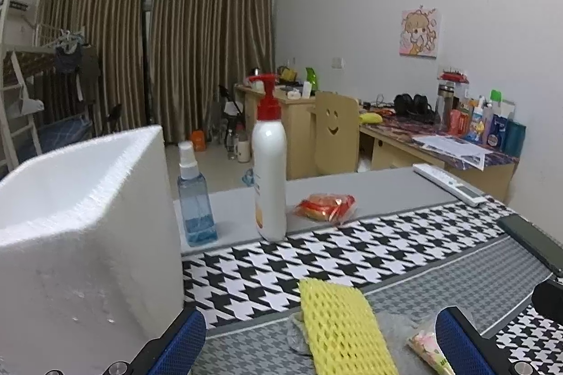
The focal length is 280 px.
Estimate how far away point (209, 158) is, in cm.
279.1
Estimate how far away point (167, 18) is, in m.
2.301
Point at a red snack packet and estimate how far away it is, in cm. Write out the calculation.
Pixel: (321, 206)
Endpoints: (296, 207), (351, 210)
Size in the image = √((351 − 296)² + (210 − 207)²) = 55 px
Actual size ≈ 7.9 cm
Distance from the camera = focal length × actual size ÷ size in the image = 280 × 7.9 ÷ 55 = 40.2 cm
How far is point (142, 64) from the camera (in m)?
2.511
